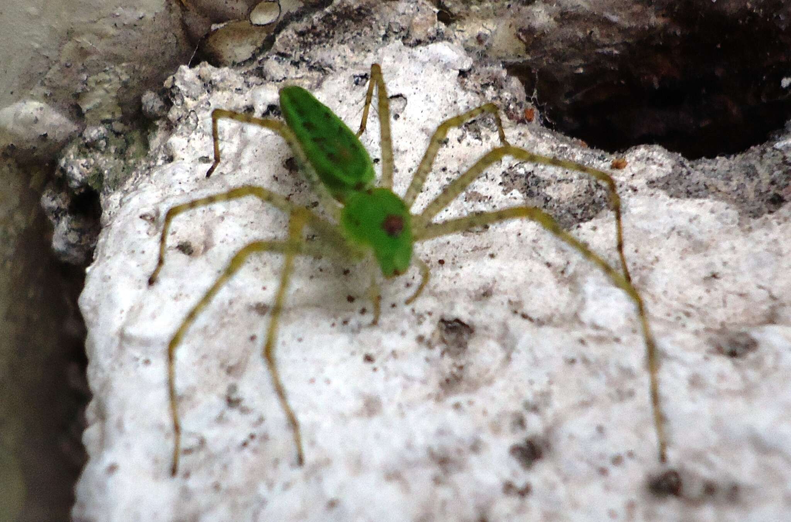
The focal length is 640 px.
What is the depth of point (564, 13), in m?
0.05
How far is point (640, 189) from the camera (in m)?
0.04
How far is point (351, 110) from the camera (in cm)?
5.1
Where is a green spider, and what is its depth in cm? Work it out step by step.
Location: (374, 218)
Edges: (168, 210), (619, 226)
Size in pixels = sqrt((619 - 168)**2 + (226 - 210)**2) = 451 px
True size ~ 2.9 cm
Distance = focal length * true size / size in pixels = 640 * 2.9 / 451 = 4.1 cm
